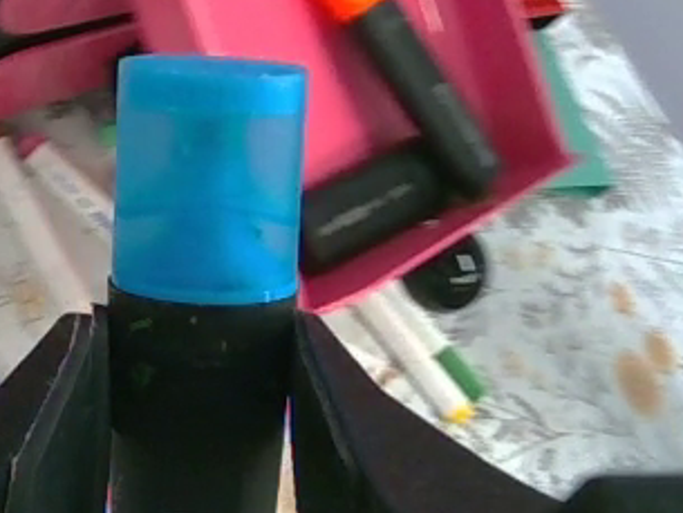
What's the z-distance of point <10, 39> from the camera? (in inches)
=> About 12.0 in
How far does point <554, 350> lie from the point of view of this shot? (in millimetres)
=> About 545 mm
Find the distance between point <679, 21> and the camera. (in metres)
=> About 0.811 m
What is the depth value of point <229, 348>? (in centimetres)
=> About 13.1 cm
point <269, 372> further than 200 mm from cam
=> No
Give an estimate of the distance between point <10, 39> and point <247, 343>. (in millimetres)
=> About 215 mm
